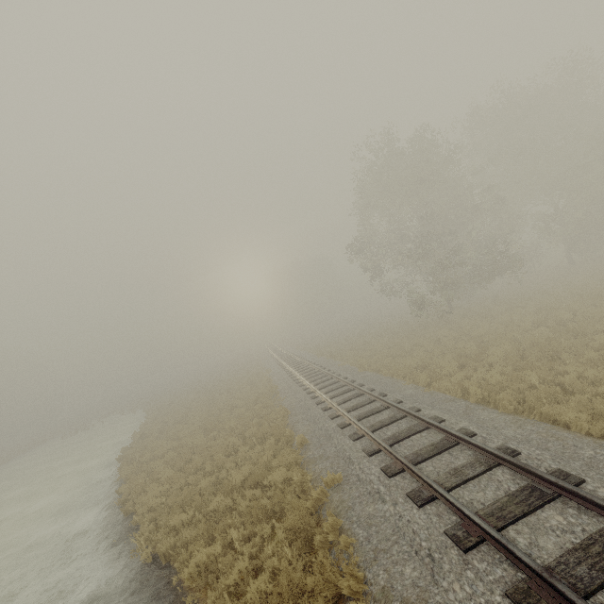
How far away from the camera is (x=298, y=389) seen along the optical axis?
18.6 m

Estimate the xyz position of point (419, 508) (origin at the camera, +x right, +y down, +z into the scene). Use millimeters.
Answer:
(2249, 3948, 5781)

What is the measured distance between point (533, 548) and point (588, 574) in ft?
2.14

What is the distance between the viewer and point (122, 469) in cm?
1522

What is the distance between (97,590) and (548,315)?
21.5 m

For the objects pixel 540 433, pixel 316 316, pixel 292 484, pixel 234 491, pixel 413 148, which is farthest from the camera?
pixel 316 316

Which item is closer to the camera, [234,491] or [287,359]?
[234,491]

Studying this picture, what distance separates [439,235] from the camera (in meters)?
24.7

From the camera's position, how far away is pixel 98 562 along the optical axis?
9234 mm

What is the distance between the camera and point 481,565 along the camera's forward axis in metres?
4.33

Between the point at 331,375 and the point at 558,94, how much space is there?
3285cm

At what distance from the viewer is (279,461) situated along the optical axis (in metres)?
10.8

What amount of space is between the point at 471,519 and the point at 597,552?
1.50 metres

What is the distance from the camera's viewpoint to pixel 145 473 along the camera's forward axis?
14297 millimetres

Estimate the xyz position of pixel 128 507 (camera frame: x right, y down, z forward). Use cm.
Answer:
(-654, 775, 1140)

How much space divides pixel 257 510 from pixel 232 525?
1033 mm

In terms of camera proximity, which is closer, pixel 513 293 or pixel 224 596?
pixel 224 596

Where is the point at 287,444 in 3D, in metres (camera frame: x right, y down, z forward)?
(-0.57, 5.60, 11.84)

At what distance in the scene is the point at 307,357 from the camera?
1232 inches

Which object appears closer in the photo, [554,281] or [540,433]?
[540,433]

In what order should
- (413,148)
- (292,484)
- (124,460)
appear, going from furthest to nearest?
(413,148)
(124,460)
(292,484)
